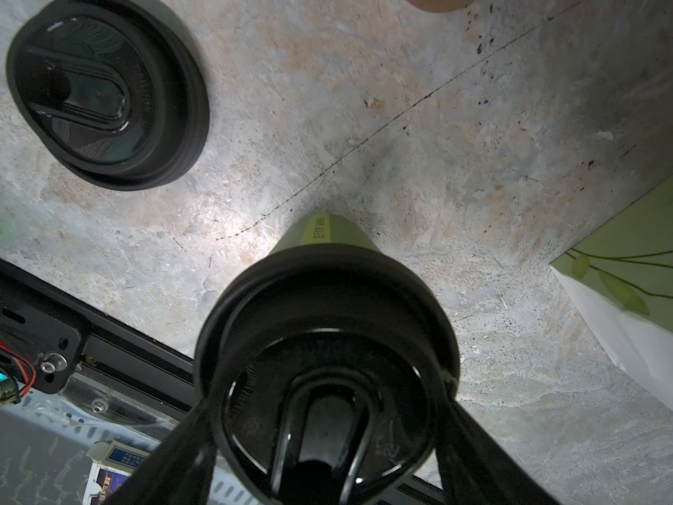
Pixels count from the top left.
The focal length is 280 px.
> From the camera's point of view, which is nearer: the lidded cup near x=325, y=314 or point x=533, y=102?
the lidded cup near x=325, y=314
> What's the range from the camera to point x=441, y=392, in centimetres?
8.2cm
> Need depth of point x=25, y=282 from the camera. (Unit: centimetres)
19.2cm
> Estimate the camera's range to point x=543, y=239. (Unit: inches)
7.9in
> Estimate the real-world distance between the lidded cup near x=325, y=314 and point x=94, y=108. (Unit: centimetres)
15.8cm
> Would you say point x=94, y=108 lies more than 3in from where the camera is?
yes
